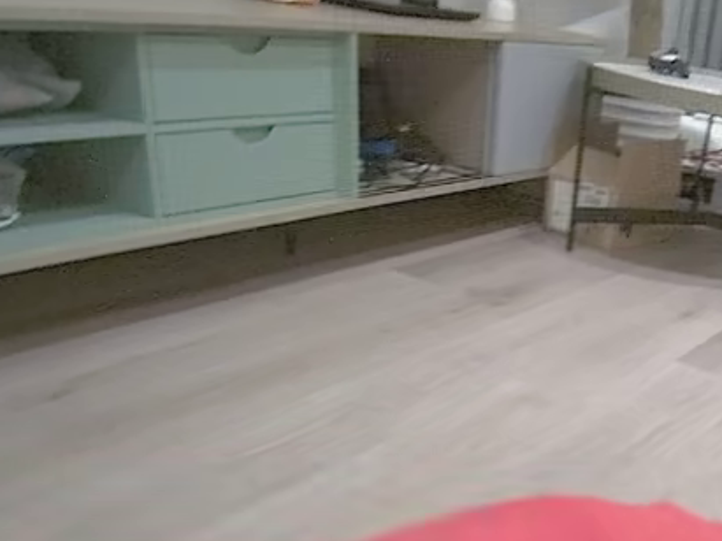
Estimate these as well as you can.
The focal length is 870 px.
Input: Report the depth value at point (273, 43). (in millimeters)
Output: Its depth is about 1787 mm.
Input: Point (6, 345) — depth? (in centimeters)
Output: About 169.7 cm from the camera.
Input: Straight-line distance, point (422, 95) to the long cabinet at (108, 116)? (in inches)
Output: They're about 38.2 in apart.
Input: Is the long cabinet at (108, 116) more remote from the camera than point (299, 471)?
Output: Yes.
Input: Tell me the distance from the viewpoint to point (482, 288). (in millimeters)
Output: I'd say 2021 mm.
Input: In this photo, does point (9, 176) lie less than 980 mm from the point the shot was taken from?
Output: No.
